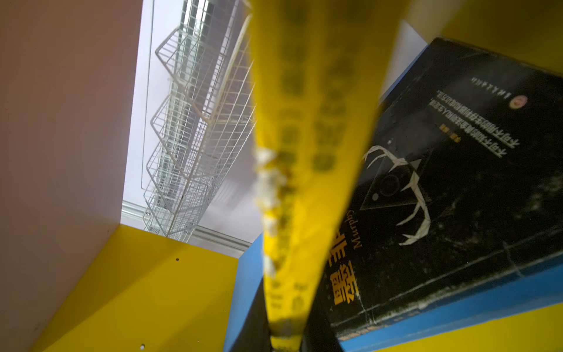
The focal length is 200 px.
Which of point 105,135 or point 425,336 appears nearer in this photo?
point 425,336

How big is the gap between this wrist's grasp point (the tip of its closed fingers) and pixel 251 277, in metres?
0.31

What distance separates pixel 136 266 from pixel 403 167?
17.62 inches

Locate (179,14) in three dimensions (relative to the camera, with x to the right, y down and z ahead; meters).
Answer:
(-0.148, -0.204, 0.277)

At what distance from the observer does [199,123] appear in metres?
0.40

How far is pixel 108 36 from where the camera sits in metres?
0.16

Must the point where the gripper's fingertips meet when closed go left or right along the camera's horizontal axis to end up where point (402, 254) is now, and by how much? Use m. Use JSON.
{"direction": "right", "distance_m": 0.077}

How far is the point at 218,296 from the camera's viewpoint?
39.6 cm

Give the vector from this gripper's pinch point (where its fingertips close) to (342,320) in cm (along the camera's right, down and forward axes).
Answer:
(4.4, 5.6, 5.4)

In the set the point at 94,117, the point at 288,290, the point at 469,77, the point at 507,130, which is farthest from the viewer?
the point at 94,117

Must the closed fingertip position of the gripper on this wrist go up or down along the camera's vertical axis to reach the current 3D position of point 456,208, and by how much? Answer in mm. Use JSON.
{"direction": "up", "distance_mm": 30}

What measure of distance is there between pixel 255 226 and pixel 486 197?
2.251 feet

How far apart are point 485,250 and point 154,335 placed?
431 mm

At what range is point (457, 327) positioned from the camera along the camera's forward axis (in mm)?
109

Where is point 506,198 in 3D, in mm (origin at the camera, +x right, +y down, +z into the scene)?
(107, 13, 95)

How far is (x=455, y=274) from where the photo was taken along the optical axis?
10.2 cm

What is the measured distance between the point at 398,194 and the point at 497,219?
5.4 centimetres

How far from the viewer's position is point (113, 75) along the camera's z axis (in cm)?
18.6

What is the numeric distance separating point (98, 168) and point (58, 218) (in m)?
0.06

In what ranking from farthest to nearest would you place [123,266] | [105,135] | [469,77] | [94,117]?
1. [123,266]
2. [105,135]
3. [94,117]
4. [469,77]

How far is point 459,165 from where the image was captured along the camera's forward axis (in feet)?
0.39

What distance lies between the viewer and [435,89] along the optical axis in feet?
0.49

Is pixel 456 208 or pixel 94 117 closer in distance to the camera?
pixel 456 208

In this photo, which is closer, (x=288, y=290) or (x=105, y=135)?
(x=288, y=290)

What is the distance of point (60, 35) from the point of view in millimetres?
125

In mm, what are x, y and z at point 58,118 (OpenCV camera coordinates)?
(-168, -35, 147)

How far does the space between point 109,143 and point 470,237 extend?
330mm
